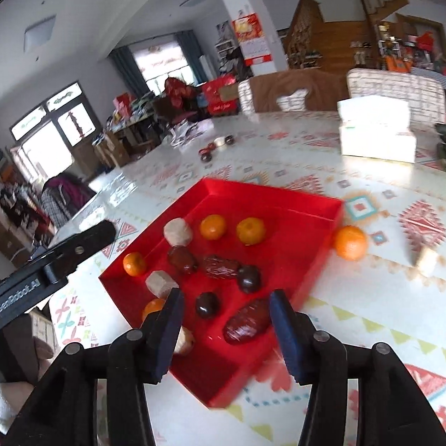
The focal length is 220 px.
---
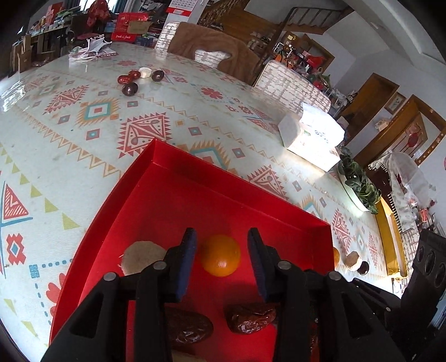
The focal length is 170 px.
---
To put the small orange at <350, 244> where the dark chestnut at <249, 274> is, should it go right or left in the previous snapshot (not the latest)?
left

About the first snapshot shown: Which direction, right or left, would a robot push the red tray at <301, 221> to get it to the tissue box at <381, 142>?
right

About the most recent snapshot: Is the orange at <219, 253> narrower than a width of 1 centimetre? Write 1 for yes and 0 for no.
0

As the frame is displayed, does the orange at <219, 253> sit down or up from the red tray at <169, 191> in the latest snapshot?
down

